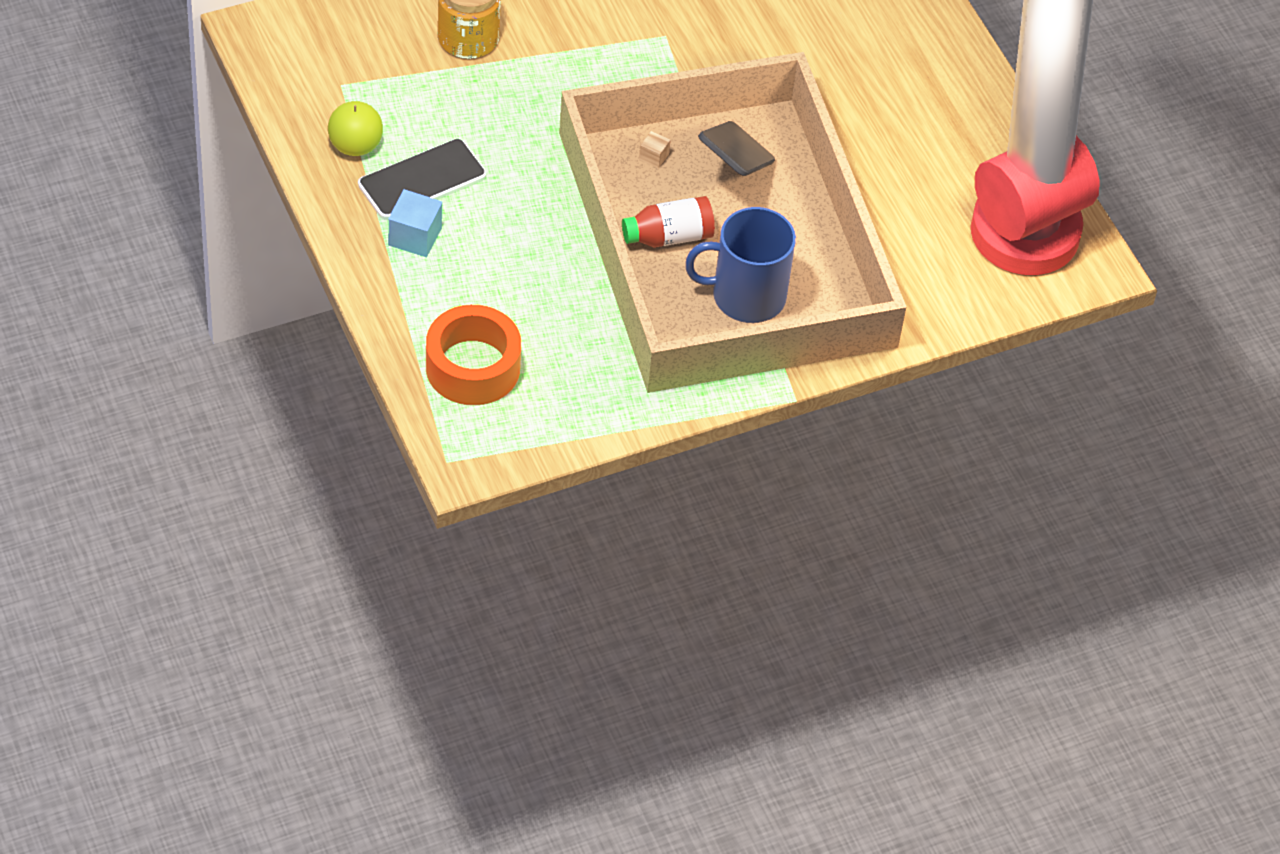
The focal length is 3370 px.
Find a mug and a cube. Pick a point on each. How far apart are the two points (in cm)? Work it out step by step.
Mug: at (750, 264), depth ≈ 380.0 cm
Cube: at (415, 223), depth ≈ 388.2 cm
Difference in the image plane ≈ 38.6 cm
Depth difference = 388.2 - 380.0 = 8.2 cm
Distance = √(difference in the image plane² + depth difference²) = √(38.6² + 8.2²) = 39.5 cm
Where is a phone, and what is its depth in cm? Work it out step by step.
Location: (736, 148)
Edges: (712, 127), (760, 168)
Size in pixels = √((760 - 712)² + (168 - 127)²) = 63 px
Actual size ≈ 7.4 cm
Depth = focal length · actual size / size in pixels = 3370 · 7.4 / 63 = 395.8 cm
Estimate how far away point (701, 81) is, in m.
4.019
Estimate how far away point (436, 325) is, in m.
3.796
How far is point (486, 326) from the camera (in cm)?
382.1
